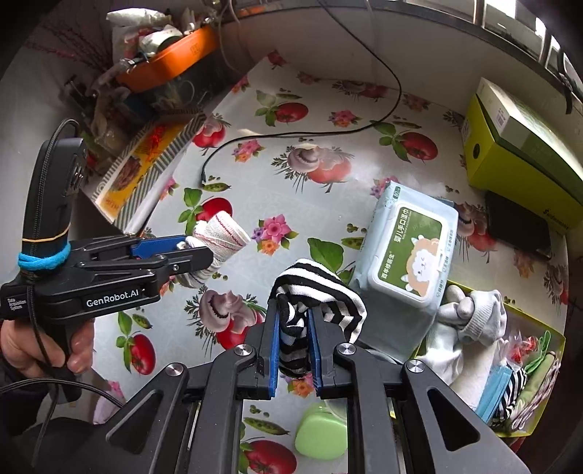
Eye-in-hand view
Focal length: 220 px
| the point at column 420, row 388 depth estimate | 5 cm |
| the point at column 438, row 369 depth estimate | 15 cm |
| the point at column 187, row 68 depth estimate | 35 cm |
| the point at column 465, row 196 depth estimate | 25 cm |
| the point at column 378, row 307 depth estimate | 19 cm |
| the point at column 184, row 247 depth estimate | 20 cm |
